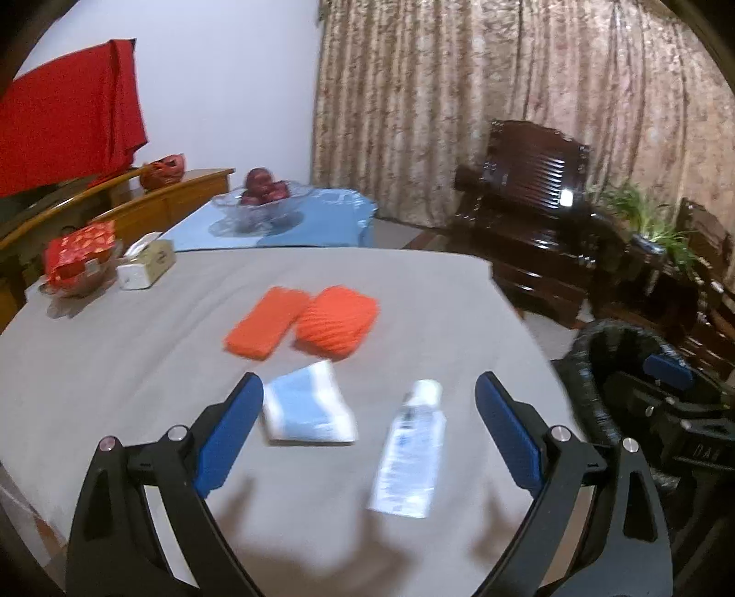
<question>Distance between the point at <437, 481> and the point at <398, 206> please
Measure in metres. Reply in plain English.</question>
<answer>Close to 2.297 meters.</answer>
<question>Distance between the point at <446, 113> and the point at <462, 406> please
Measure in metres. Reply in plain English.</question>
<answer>Close to 2.176 meters.</answer>
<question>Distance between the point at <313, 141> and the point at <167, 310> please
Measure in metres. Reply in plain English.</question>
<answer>Close to 2.462 meters.</answer>
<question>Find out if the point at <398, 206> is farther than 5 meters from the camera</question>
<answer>no</answer>
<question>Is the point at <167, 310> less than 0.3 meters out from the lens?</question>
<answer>no</answer>
